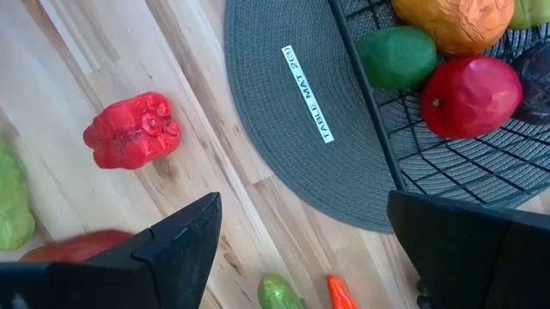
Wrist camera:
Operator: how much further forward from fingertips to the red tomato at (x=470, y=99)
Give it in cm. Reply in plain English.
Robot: In the pointing direction, the distance still to close between the jaws and the red tomato at (x=470, y=99) is 10.6 centimetres.
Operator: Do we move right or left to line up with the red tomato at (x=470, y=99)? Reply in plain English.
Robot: For alignment with the red tomato at (x=470, y=99), the direction of travel is right.
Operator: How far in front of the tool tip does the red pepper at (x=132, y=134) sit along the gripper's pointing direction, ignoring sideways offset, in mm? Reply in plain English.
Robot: Along the tool axis, the red pepper at (x=132, y=134) sits beyond the tool tip by 116 millimetres.
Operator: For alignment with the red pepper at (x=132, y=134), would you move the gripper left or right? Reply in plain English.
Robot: The red pepper at (x=132, y=134) lies to the gripper's left.
